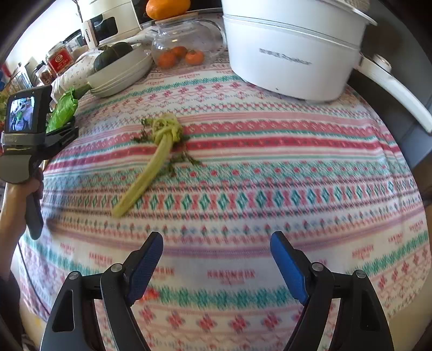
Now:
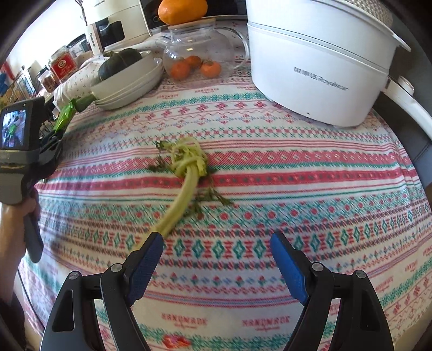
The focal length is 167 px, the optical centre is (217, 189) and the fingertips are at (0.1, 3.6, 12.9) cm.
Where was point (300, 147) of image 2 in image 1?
[268, 118]
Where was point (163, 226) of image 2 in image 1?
[140, 184]
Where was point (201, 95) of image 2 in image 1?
[183, 80]
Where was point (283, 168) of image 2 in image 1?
[250, 135]
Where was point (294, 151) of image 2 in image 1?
[262, 121]
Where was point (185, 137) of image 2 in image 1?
[166, 114]
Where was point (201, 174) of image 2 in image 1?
[174, 139]
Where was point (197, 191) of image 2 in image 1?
[171, 155]
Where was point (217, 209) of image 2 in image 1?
[188, 169]
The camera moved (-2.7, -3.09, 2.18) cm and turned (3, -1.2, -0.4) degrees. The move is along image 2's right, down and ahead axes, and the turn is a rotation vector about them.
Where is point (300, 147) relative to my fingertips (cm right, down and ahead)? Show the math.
In image 1: (268, 118)
Lens distortion: too large to triangulate
Estimated depth ≈ 17.2 cm
Right of the camera ≈ 9.7 cm
Down from the camera ≈ -5.0 cm
From the fingertips = (right, down, depth) − fingertips = (9.7, -5.0, 17.2) − (0.1, 3.6, 12.9) = (9.6, -8.6, 4.3) cm
Between the fingers? no
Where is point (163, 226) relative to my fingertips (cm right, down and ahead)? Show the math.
In image 1: (140, 184)
Lens distortion: too large to triangulate
Estimated depth ≈ 13.6 cm
Right of the camera ≈ -4.7 cm
Down from the camera ≈ 3.2 cm
From the fingertips = (right, down, depth) − fingertips = (-4.7, 3.2, 13.6) − (0.1, 3.6, 12.9) = (-4.8, -0.4, 0.7) cm
Between the fingers? maybe
